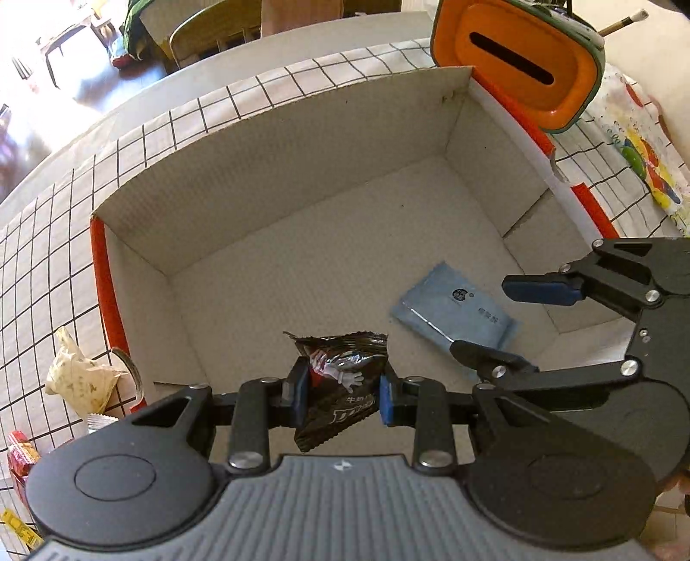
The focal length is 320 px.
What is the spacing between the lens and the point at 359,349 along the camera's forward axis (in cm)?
12.9

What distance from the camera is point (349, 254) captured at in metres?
0.246

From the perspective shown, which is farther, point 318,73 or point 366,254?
point 318,73

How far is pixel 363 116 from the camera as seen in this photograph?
0.194 meters

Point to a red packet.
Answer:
(20, 458)

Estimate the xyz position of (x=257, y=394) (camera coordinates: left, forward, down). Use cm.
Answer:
(2.5, 9.1, 3.2)

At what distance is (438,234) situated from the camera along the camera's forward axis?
9.93 inches

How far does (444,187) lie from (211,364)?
9.40 inches

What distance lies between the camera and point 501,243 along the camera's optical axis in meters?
0.250

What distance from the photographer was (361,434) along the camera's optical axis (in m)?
0.204

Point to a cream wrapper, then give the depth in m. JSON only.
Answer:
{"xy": [78, 380], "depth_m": 0.177}

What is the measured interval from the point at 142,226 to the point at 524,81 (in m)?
0.371

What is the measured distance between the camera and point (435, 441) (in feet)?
0.218

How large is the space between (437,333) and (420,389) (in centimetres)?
12.4

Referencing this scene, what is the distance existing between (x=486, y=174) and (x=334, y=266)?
144mm

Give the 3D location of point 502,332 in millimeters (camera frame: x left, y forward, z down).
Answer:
(-113, 207, 31)

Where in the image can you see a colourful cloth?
[643, 143]

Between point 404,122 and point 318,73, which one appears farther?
point 318,73

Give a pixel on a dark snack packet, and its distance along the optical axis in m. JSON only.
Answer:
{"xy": [343, 384], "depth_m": 0.128}

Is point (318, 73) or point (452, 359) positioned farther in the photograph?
point (318, 73)

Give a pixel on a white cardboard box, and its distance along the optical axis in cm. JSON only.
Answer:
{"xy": [276, 203], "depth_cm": 23.2}

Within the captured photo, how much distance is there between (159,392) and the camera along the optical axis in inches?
5.29
